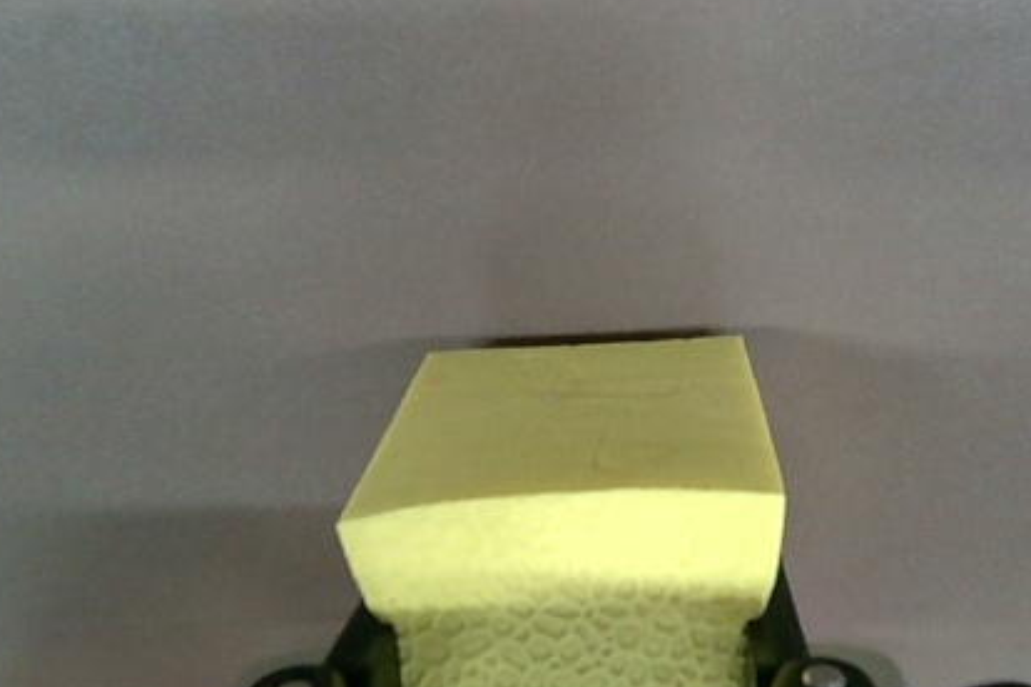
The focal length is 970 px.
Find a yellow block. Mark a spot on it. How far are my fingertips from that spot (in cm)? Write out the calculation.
Where the fingertips would meet: pixel (582, 593), depth: about 16.4 cm
Yellow block: pixel (559, 526), depth: about 12.4 cm
Forward = object depth - fingertip depth = 12.4 - 16.4 = -4.0 cm
Right of the fingertips: about 0.0 cm
Down from the fingertips: about -2.3 cm
Total distance = sqrt(forward^2 + right^2 + down^2) = sqrt((-4.0)^2 + 0.0^2 + (-2.3)^2) = 4.6 cm
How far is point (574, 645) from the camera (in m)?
0.127
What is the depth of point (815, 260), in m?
0.190
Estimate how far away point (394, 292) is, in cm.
19.2
